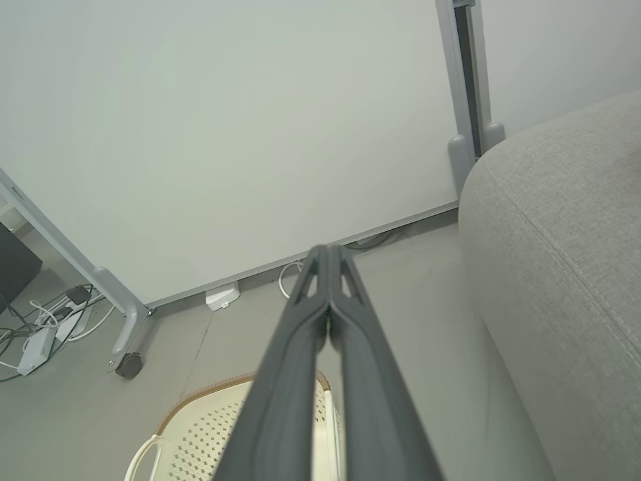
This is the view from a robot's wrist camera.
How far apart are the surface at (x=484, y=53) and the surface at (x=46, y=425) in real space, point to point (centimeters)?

~134.6 centimeters.

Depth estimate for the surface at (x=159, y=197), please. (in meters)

~0.756 meters.

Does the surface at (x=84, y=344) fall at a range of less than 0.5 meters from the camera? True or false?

False.

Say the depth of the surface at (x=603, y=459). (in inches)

~7.7 inches.

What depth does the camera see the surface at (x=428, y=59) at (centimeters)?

~59.6 centimeters.

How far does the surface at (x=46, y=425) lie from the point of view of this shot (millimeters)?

~840 millimeters.

